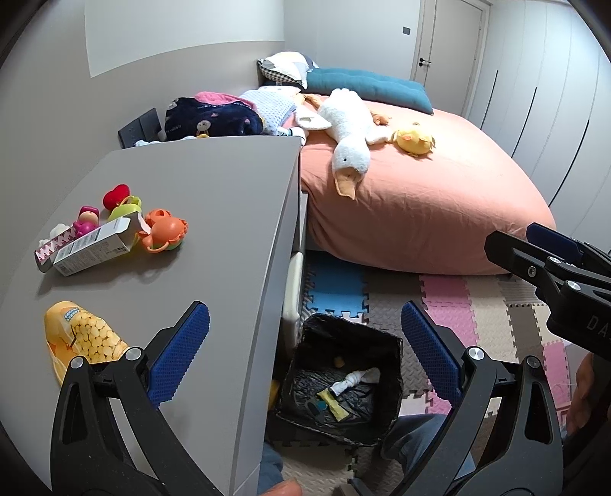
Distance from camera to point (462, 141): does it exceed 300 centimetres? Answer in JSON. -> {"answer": false}
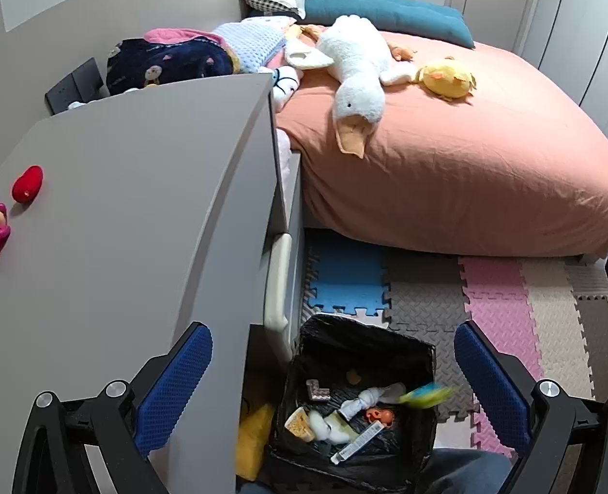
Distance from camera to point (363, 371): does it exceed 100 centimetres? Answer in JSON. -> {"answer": false}
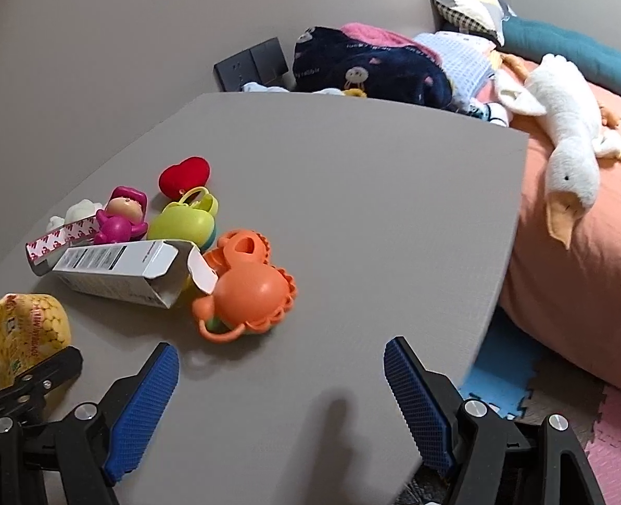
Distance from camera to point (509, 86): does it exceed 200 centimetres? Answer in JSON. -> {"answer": false}
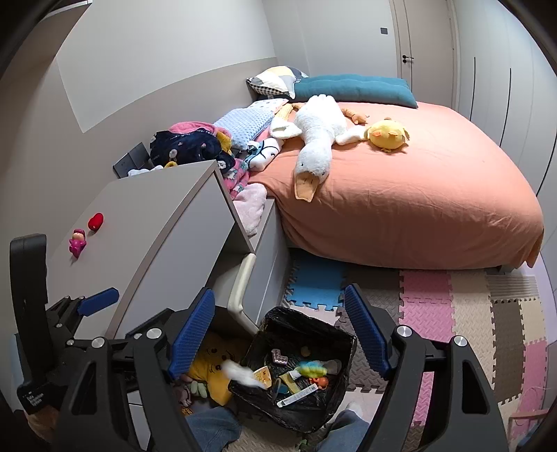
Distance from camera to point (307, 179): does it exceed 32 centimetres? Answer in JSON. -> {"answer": true}
